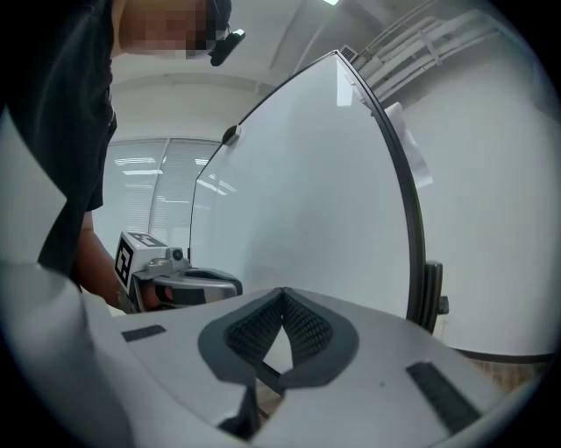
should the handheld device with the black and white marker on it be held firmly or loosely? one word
firmly

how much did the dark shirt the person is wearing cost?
can't tell from a photo

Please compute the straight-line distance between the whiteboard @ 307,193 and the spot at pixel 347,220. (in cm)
9.3 cm.

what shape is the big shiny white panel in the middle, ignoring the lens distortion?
rectangular, with flat sides

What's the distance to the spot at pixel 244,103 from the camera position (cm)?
153.3 cm.

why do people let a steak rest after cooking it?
resting helps the meat hold onto its juices when you cut it.

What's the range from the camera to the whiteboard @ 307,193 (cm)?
25.1 cm.

